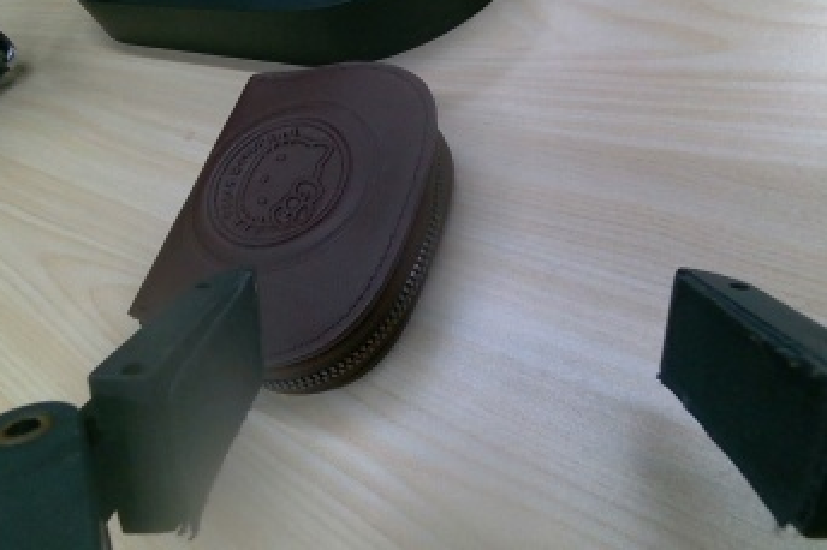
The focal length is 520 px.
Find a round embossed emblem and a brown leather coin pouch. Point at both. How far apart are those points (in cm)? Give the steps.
Round embossed emblem: pixel (280, 176), depth ≈ 16.6 cm
Brown leather coin pouch: pixel (316, 207), depth ≈ 15.6 cm
Difference in the image plane ≈ 1.7 cm
Depth difference = 16.6 - 15.6 = 1.0 cm
Total distance = √(difference in the image plane² + depth difference²) = √(1.7² + 1.0²) = 2.0 cm
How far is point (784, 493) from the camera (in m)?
0.071
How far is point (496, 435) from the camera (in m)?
0.135
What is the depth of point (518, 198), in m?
0.171
